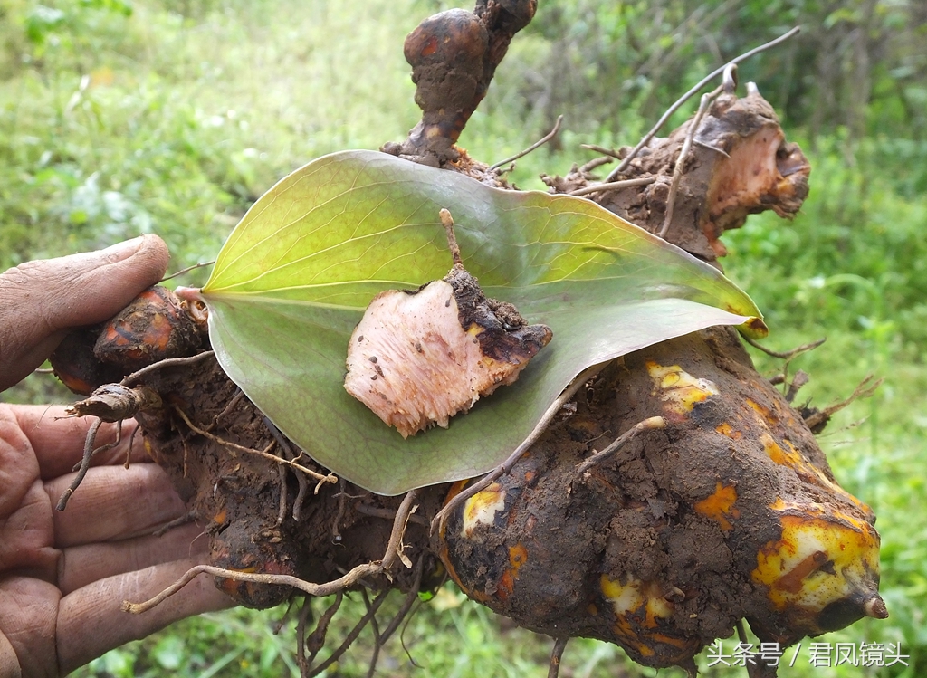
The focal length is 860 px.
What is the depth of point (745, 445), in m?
0.22
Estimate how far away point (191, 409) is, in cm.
25.8
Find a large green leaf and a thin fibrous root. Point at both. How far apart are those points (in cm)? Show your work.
Large green leaf: at (406, 243), depth ≈ 25.0 cm
Thin fibrous root: at (291, 578), depth ≈ 22.2 cm
Gap across the image ≈ 9.4 cm
Depth gap = 25.0 - 22.2 = 2.8 cm
Distance = sqrt(gap across the image^2 + depth gap^2) = sqrt(9.4^2 + 2.8^2) = 9.8 cm
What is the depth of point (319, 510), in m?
0.25
